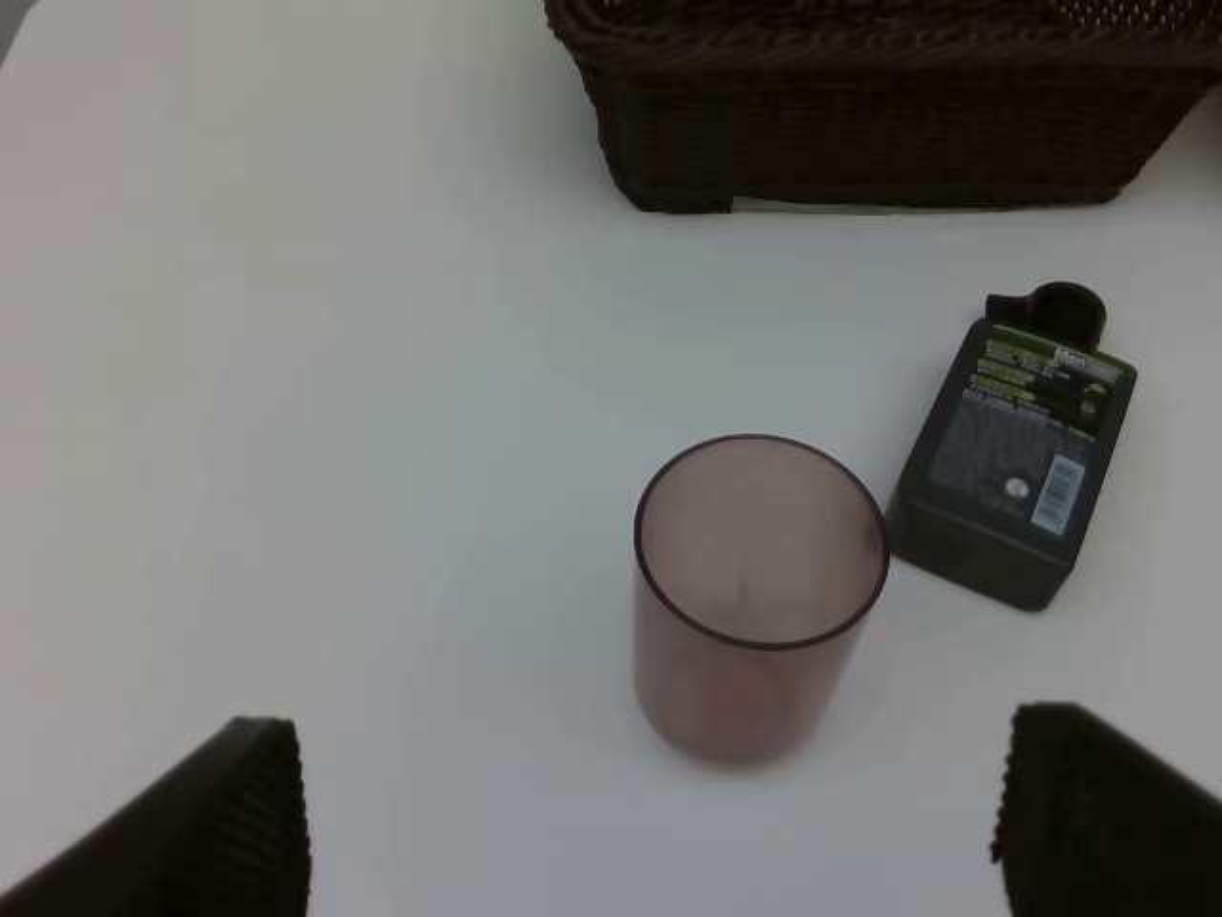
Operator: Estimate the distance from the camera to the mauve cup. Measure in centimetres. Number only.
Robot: 36.5
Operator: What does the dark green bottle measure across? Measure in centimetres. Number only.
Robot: 6.1
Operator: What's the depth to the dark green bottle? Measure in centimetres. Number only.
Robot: 39.6
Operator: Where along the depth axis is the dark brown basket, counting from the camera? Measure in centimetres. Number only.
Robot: 46.7
